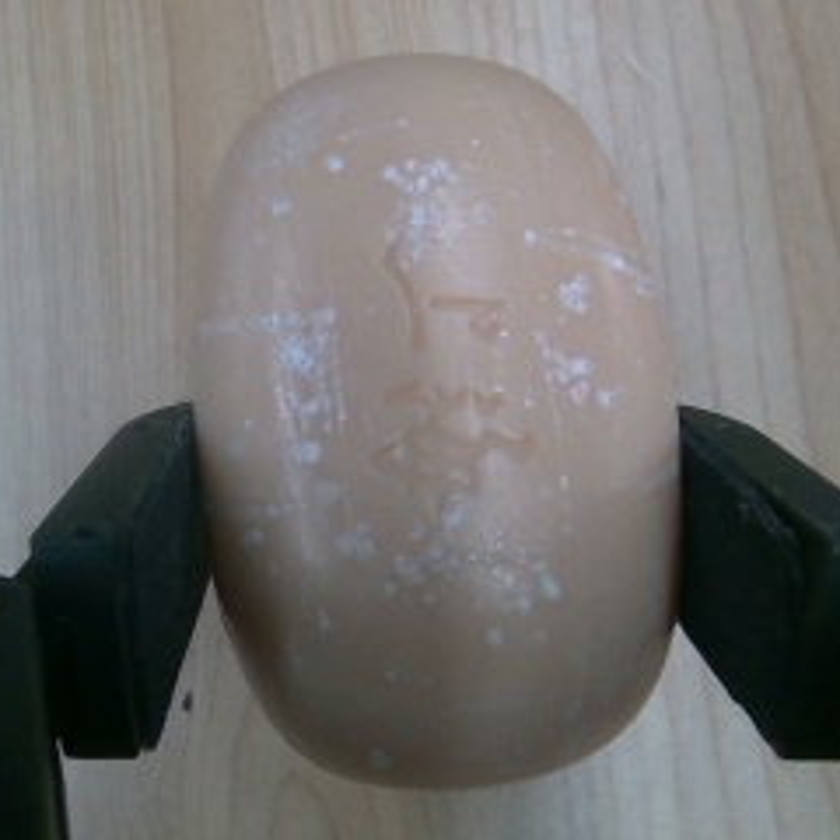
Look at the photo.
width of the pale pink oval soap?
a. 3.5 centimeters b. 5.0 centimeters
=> b
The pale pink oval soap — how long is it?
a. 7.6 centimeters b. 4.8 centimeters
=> a
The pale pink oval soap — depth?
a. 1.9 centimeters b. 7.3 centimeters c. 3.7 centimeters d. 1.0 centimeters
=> b
